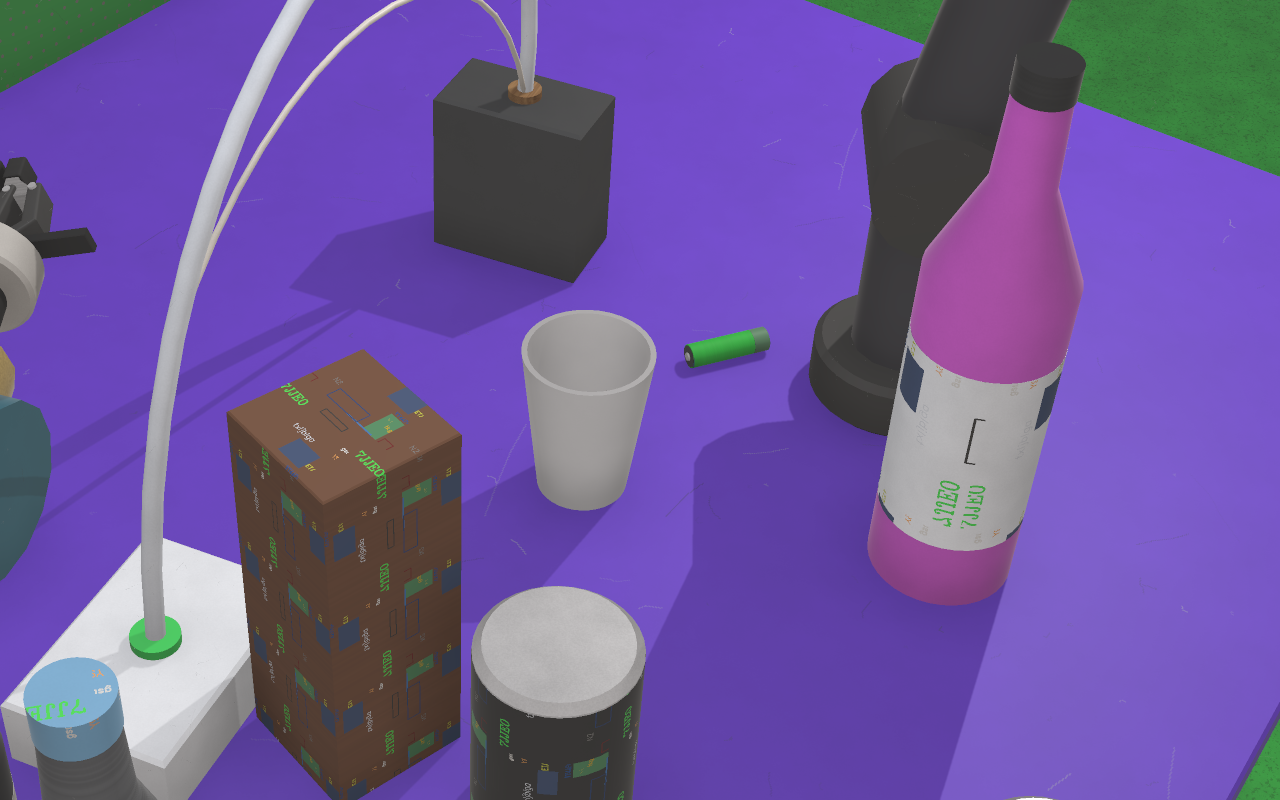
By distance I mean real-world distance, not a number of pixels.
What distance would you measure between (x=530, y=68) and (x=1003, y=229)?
364 mm

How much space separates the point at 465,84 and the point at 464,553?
30.4 centimetres

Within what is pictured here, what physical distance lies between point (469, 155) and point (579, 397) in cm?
24.4

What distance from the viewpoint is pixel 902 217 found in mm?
1018

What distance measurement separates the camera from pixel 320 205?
4.087 feet

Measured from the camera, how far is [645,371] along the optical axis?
3.283 feet

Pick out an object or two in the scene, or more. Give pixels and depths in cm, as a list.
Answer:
- cup (581, 422): 99.8 cm
- box (351, 571): 80.2 cm

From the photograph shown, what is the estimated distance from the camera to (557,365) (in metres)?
1.046

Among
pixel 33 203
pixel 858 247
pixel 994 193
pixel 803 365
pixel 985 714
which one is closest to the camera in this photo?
pixel 994 193

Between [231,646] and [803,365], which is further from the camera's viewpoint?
[803,365]

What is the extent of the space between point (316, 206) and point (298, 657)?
45.9 centimetres

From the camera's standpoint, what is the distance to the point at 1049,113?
847mm

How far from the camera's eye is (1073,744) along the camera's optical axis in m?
0.948

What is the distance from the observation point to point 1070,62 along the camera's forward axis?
33.29 inches

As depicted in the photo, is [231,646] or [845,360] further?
[845,360]

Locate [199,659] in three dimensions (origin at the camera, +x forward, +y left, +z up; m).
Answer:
(0.902, 0.202, -0.119)

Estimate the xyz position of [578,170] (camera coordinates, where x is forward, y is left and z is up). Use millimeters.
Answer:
(1144, 36, 134)

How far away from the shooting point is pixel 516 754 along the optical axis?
2.709ft
